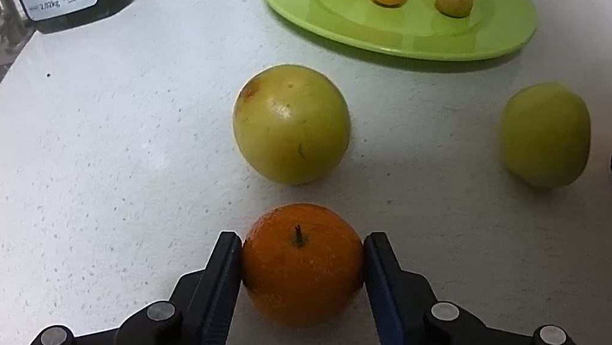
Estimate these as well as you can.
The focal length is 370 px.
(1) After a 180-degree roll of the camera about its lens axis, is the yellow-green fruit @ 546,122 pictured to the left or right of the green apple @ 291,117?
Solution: left
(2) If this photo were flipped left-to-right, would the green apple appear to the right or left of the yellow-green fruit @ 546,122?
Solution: right
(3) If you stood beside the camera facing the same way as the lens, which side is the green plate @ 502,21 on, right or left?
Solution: right
